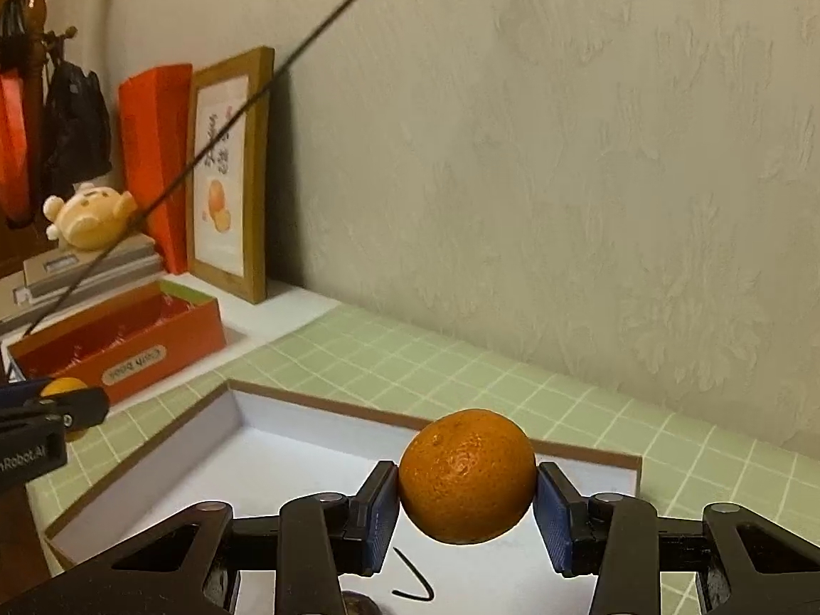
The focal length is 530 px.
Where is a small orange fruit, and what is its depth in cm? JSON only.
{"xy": [466, 478], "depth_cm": 12.1}
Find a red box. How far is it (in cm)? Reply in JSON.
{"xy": [138, 337], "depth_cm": 46.8}
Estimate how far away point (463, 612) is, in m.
0.265
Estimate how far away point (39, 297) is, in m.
0.664
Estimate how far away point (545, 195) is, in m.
0.461
